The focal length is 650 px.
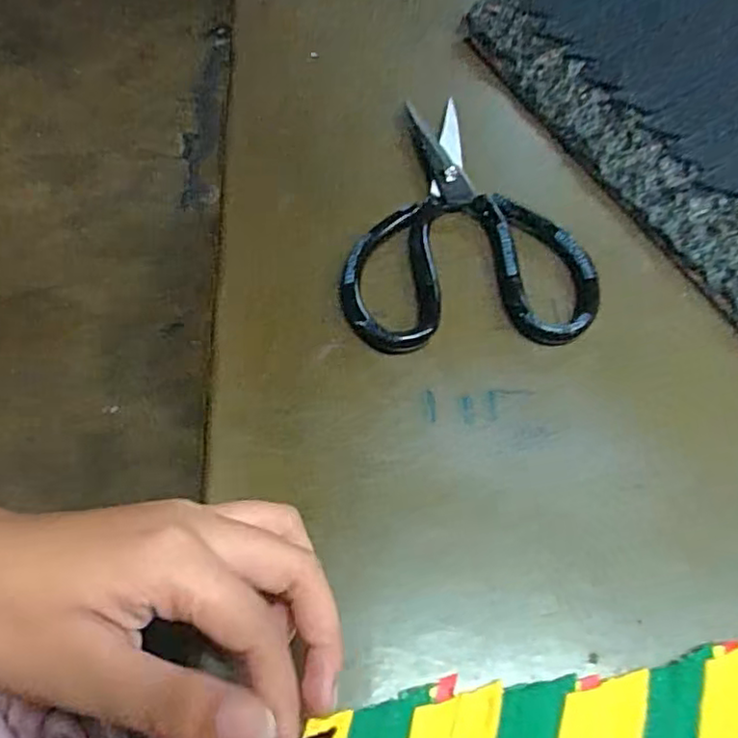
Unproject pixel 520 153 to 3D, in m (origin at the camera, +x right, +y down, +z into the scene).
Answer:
(0.095, -0.135, 0.409)

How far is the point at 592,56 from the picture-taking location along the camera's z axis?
414 millimetres

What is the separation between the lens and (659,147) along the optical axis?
384 millimetres

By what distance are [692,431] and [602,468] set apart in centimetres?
5.2

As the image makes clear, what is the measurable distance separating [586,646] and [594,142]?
0.29m

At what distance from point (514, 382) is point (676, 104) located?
8.23 inches

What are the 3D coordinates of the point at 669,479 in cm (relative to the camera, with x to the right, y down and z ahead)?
(14.0, 5.2, 30.4)

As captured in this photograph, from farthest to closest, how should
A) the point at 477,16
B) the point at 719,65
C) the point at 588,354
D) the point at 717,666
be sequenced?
1. the point at 477,16
2. the point at 719,65
3. the point at 588,354
4. the point at 717,666

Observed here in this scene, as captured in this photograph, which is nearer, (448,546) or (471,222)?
(448,546)

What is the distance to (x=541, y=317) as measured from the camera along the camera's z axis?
33.7cm

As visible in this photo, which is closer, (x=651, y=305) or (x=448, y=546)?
(x=448, y=546)

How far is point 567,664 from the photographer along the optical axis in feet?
0.85

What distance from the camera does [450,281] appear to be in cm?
35.1

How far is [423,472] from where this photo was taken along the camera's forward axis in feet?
0.98

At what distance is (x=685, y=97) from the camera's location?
15.35 inches

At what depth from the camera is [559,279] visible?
34.6 cm

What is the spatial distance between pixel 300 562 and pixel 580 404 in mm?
170

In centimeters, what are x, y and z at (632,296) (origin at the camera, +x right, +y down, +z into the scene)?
(14.4, -4.0, 35.5)

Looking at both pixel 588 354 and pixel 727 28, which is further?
pixel 727 28

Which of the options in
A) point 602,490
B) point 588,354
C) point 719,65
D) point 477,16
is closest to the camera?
point 602,490

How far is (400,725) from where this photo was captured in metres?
0.24

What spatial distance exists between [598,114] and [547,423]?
211 millimetres

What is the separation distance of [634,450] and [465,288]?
0.385ft
